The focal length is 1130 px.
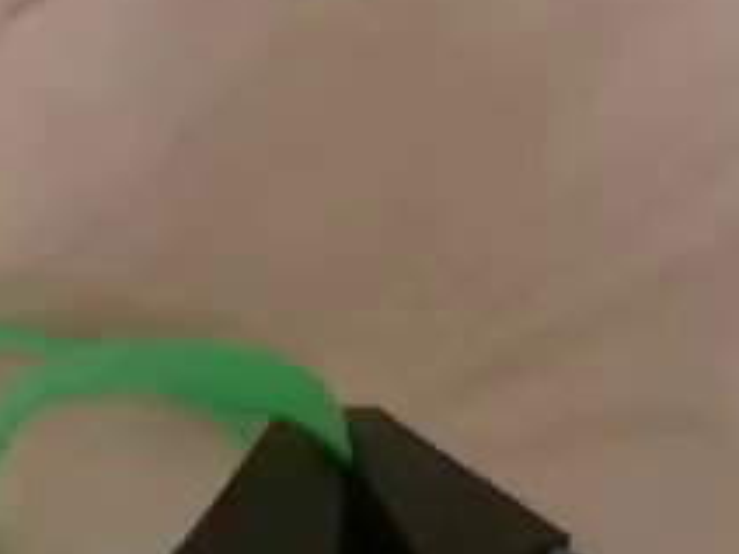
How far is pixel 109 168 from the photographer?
0.11 meters

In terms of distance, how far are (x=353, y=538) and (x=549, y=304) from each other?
44 millimetres

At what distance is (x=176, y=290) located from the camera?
0.12m

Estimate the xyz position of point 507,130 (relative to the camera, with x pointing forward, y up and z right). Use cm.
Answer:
(11.8, 1.5, 1.4)

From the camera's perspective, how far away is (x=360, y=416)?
0.11m

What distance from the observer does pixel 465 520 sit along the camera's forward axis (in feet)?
0.27

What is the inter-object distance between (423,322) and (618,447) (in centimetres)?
2.6

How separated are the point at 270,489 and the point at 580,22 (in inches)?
2.32

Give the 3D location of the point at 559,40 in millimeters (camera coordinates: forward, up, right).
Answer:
(116, 24, 19)

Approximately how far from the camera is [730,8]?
4.62 inches

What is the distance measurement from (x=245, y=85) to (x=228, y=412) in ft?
0.12

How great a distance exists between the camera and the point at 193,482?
0.403 ft

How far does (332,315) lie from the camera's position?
12.0cm

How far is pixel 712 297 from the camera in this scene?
12.4cm

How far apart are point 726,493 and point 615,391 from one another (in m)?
0.02

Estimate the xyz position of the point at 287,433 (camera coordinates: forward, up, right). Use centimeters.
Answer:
(9.9, -1.4, -0.7)

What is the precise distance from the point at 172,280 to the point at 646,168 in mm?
50

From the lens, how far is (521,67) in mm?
117
